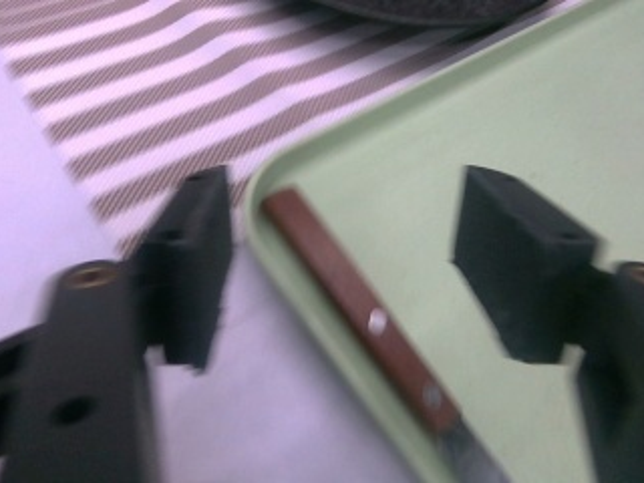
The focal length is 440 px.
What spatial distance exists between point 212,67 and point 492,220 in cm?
16.5

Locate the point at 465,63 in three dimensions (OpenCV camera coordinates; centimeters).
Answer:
(6.8, -8.4, 20.6)

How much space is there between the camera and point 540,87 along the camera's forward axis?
21.6cm

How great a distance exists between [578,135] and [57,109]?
0.235m

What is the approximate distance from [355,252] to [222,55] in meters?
0.123

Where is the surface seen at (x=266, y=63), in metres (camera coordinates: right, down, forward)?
(-0.027, -0.087, 0.212)

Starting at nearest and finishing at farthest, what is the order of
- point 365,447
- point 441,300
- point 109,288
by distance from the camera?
point 109,288 < point 365,447 < point 441,300

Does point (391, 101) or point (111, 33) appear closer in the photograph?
point (391, 101)

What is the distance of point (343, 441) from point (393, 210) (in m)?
0.088

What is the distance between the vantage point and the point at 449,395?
136 mm

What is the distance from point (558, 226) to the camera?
8.2cm

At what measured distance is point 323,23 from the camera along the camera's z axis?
23.3 centimetres

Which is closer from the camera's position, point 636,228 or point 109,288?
point 109,288

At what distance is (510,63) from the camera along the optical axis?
221mm

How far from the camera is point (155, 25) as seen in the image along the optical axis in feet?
0.718

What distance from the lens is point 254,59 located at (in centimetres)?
21.3

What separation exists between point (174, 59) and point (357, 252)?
0.435ft

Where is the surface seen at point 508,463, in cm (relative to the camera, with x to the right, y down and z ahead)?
(5.8, 6.9, 13.5)

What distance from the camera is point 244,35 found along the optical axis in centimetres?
22.1

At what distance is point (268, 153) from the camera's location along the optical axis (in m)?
0.187

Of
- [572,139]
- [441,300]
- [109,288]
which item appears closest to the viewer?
[109,288]

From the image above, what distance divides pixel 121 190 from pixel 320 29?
0.136 metres

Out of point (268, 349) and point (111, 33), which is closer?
point (268, 349)
